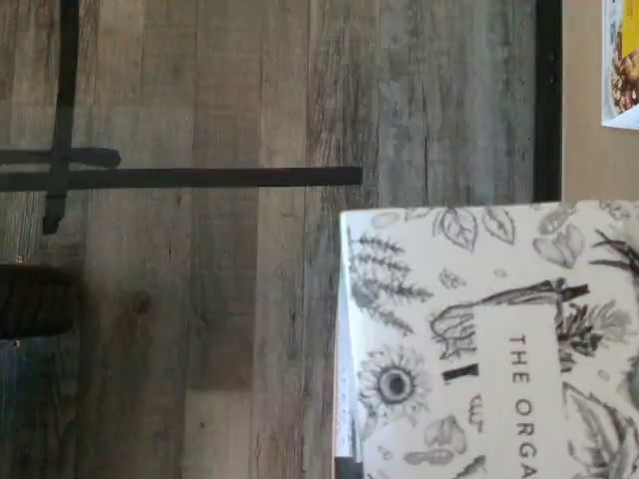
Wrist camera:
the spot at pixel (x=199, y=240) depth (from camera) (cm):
59.1
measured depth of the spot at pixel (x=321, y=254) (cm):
58.9
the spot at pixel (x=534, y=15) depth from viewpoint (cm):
60.7
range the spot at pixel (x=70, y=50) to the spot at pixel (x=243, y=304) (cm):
30.9
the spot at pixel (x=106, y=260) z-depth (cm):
58.9
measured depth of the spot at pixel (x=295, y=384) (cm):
57.8
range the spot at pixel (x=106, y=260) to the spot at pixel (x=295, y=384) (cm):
22.0
